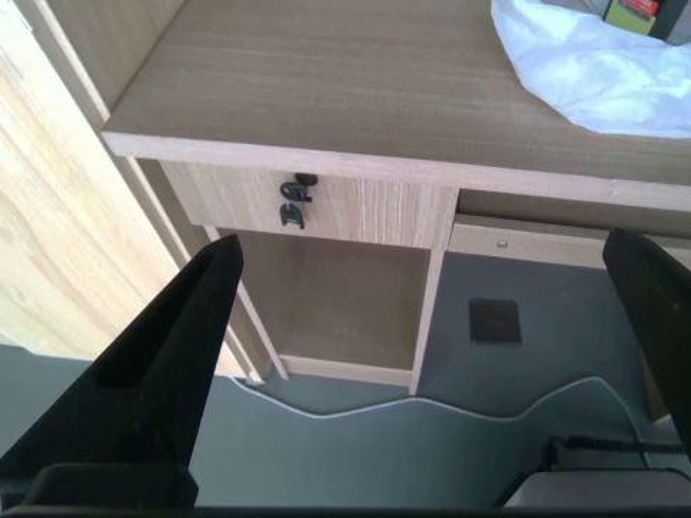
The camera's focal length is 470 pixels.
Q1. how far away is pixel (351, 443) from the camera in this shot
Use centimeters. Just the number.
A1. 96.0

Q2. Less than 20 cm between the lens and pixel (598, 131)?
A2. no

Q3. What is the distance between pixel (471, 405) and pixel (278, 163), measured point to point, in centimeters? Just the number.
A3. 75.4

